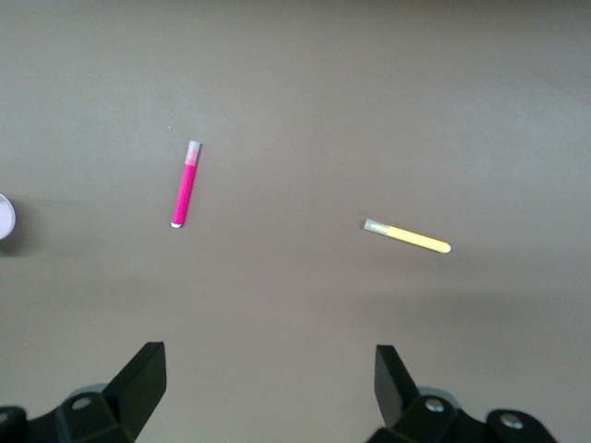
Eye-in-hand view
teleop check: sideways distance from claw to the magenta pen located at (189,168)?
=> left by 5.8 inches
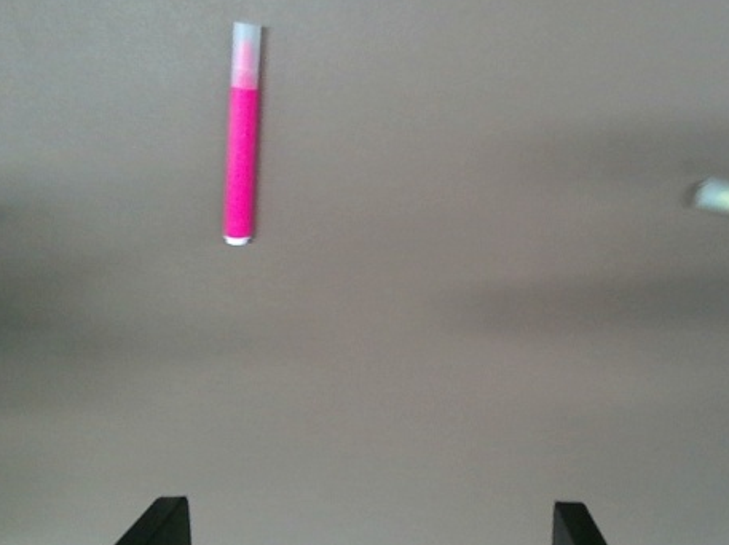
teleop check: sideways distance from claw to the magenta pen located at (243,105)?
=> left by 3.6 inches
